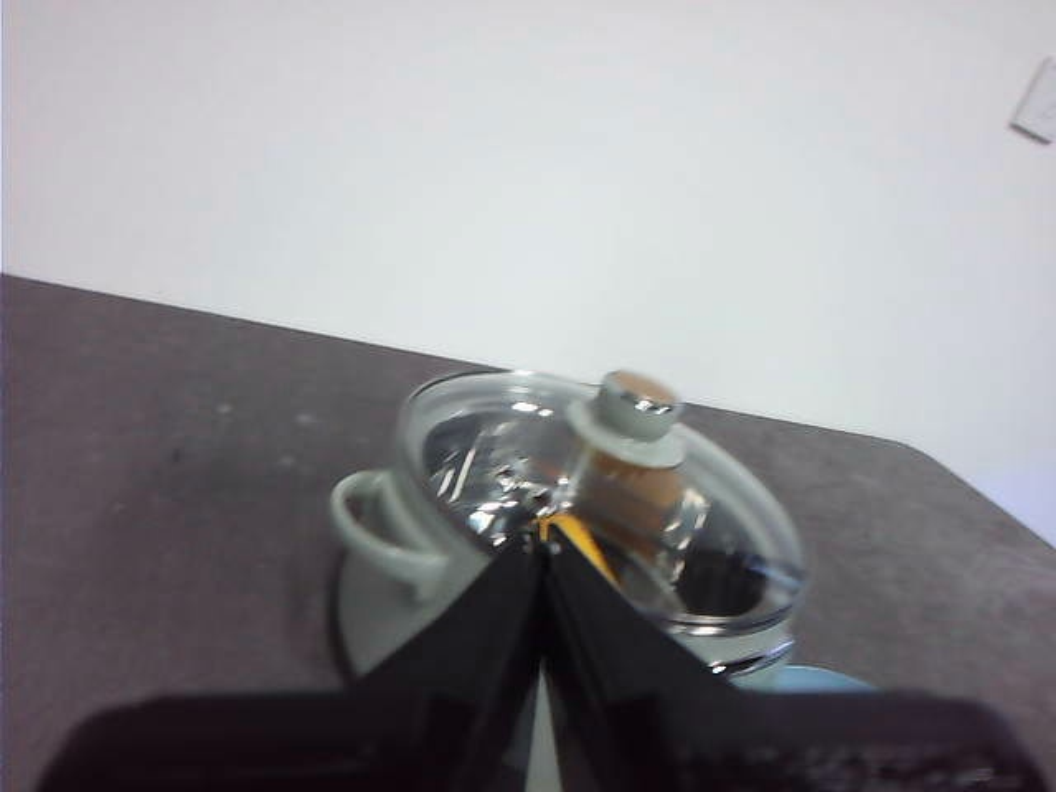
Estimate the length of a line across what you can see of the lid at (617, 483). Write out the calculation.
Real size ≈ 24.0 cm
Endpoints: (411, 398), (801, 560)
Size in the image = √((801 - 411)² + (560 - 398)²) = 422 px
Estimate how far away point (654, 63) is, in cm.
79.2
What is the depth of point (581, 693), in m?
0.085
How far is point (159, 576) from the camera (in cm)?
43.2
